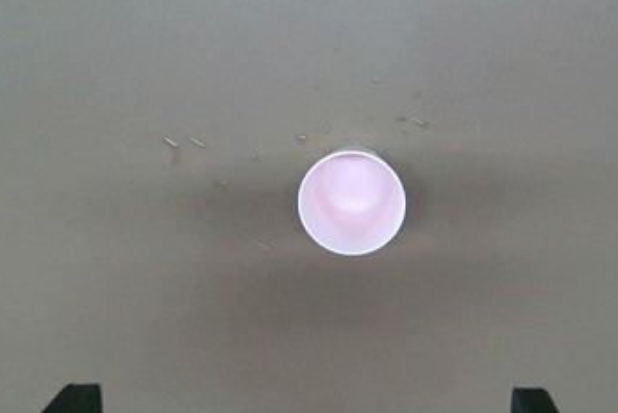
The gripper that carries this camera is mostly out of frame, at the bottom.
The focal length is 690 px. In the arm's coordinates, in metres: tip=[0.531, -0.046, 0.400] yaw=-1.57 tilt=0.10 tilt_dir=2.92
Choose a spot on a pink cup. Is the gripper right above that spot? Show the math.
Pink cup: at (350, 197)
Where the gripper would land: (352, 123)
Error right in the image ≈ -0.002 m
Error up in the image ≈ -0.058 m
Image right, in the arm's axes = (cos(yaw), sin(yaw)) = (cos(-1.57), sin(-1.57)) = (0.001, -1.000)
Image up, in the arm's axes = (-sin(yaw), cos(yaw)) = (1.000, 0.001)
Move = error right · image right + error up · image up = -0.002 · (0.001, -1.000) + (-0.058) · (1.000, 0.001) = (-0.058, 0.002) m
New position = tip + move = (0.531, -0.046) + (-0.058, 0.002) = (0.473, -0.044) m
Length of the move = √((-0.058)² + 0.002²) = 0.058 m
Lined up (within 0.02 m)? 0.058 ≥ 0.02, so no
